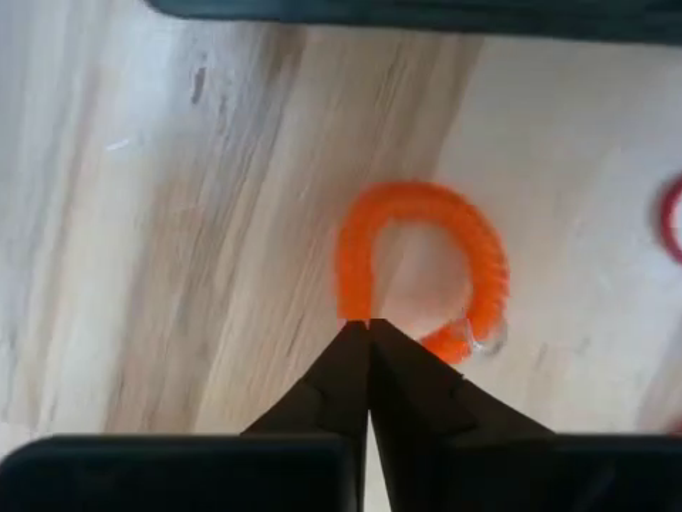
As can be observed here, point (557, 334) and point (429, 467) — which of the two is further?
point (557, 334)

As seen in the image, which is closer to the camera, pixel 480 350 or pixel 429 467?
pixel 429 467

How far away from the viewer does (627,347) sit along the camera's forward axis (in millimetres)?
145

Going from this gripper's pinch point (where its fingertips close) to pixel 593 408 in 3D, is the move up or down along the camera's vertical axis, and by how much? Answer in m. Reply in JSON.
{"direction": "down", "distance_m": 0.030}

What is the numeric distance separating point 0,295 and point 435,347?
130 millimetres

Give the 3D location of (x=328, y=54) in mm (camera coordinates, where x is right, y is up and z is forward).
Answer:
(-3, 52, 119)

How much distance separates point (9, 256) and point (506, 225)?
143mm

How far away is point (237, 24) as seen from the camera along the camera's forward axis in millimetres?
116

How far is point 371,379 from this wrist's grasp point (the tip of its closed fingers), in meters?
0.021

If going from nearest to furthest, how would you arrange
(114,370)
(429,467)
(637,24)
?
(429,467)
(637,24)
(114,370)

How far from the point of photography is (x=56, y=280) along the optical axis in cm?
13.1

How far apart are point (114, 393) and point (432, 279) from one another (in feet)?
0.344

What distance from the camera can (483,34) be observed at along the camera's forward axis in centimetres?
11.9

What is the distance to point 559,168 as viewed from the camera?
0.129 metres

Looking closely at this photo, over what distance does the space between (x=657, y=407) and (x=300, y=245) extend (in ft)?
0.422

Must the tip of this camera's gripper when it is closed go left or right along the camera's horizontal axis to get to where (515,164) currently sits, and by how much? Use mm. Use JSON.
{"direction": "right", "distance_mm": 41}

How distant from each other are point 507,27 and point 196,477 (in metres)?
0.125

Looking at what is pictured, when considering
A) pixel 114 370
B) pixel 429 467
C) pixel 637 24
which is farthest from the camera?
pixel 114 370

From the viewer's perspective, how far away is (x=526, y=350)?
144mm

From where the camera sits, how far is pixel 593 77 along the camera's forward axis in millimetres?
123

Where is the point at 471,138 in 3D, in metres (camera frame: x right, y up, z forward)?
(0.035, 0.032, 0.126)

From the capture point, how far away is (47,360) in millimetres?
138

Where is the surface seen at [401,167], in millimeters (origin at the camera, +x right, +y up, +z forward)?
(16, 24, 127)

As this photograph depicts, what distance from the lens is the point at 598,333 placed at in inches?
5.66

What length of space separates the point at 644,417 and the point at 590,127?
3.84 inches

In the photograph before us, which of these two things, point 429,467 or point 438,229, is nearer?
point 429,467

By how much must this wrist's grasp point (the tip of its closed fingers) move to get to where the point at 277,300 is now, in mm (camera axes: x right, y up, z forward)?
(-26, 7, 26)
